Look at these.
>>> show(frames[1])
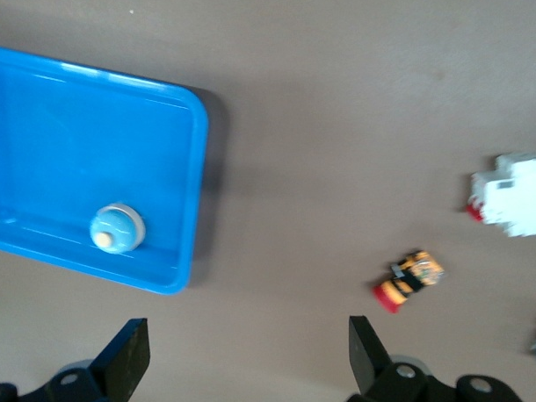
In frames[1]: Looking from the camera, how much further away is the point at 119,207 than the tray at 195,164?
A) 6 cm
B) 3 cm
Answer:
A
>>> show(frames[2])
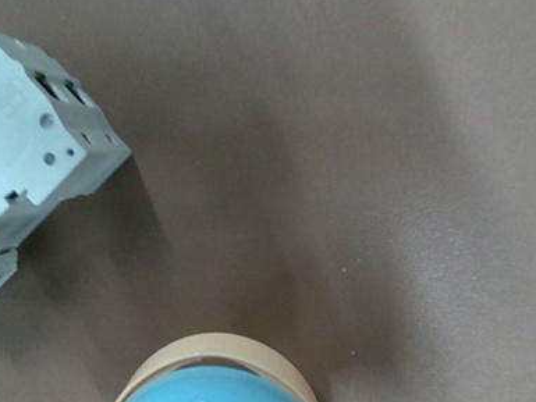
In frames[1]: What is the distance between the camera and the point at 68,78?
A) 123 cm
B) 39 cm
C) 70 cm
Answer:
B
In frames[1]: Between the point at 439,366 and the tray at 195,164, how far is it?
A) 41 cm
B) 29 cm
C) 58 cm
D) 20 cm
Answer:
A
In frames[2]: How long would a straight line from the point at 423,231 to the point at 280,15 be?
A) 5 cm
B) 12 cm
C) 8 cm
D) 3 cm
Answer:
C
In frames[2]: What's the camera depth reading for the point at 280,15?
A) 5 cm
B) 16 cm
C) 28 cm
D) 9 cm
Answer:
B
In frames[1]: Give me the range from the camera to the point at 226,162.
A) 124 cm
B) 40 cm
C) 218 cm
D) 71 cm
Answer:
B
